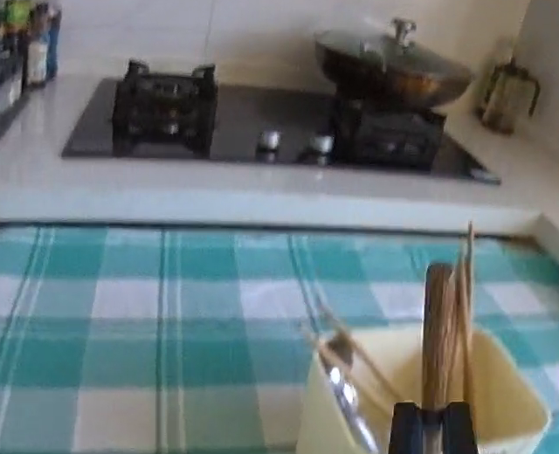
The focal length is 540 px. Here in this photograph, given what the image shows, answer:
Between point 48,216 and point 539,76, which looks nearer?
point 48,216

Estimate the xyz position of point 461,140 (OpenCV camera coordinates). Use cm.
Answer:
(39.2, -19.7, 112.9)

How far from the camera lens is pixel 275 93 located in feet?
3.84

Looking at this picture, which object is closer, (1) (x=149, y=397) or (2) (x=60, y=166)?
(1) (x=149, y=397)

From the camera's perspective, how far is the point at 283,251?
0.73 meters

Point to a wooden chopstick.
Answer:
[436, 338]

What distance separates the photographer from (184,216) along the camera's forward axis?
2.437 ft

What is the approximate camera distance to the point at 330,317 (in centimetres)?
61.1

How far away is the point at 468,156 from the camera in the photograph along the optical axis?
1.02 metres

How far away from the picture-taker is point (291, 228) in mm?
784

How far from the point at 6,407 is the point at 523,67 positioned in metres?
1.26

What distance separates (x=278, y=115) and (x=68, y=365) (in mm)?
674

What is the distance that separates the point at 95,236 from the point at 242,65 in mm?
672

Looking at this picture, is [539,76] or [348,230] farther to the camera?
[539,76]

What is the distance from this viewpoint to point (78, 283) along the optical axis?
0.62m

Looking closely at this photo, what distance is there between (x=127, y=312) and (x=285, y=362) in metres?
0.19

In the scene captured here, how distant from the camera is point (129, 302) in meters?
0.60

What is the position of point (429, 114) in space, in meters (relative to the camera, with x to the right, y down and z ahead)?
(0.283, -0.223, 1.009)
